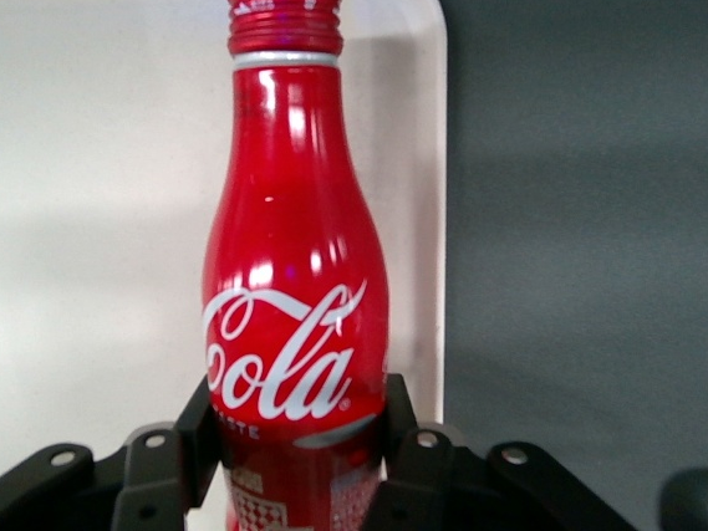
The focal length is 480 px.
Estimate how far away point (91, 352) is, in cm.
19.2
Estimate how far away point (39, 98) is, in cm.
17.7
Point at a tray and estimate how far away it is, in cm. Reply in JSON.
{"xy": [77, 67], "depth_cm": 17.4}
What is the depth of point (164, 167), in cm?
17.8
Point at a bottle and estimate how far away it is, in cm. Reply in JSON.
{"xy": [295, 289], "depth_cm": 10.5}
